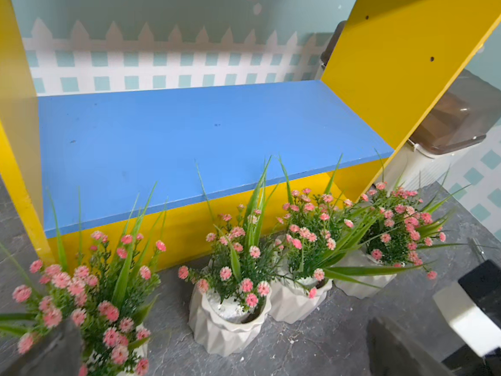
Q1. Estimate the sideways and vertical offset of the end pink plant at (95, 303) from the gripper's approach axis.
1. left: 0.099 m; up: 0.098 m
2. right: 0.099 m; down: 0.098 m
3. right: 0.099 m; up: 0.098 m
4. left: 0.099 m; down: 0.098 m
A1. 4

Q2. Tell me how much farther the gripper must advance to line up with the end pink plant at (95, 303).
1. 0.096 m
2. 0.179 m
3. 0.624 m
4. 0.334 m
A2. 1

